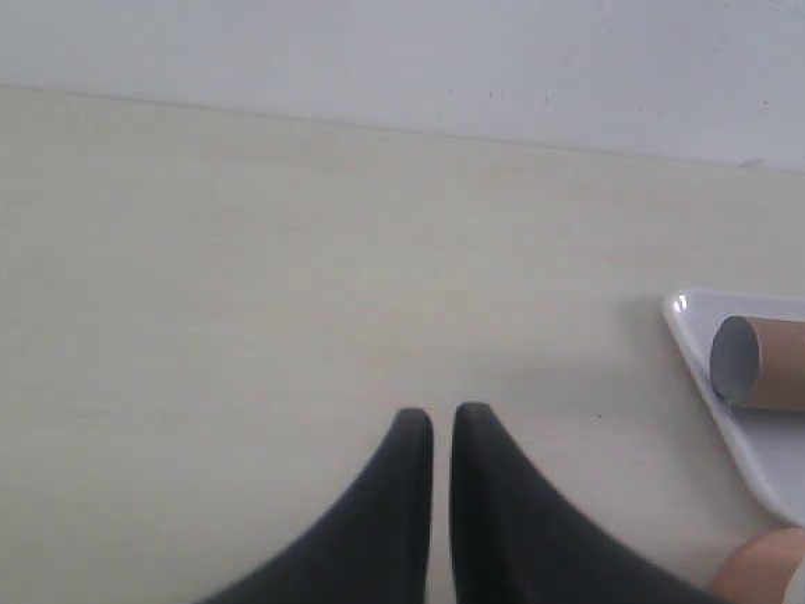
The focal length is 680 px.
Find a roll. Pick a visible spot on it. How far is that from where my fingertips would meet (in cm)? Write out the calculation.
Where the fingertips would meet: at (452, 486), depth ~ 12.0 cm
Roll: at (769, 363), depth ~ 34.7 cm
Forward = object depth - fingertip depth = 34.7 - 12.0 = 22.7 cm
Right of the fingertips ~ 16.2 cm
Down from the fingertips ~ -0.2 cm
Distance = sqrt(forward**2 + right**2 + down**2) = sqrt(22.7**2 + 16.2**2 + (-0.2)**2) = 27.9 cm
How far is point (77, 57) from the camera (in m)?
0.622
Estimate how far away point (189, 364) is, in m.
0.367
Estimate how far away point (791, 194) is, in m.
0.645
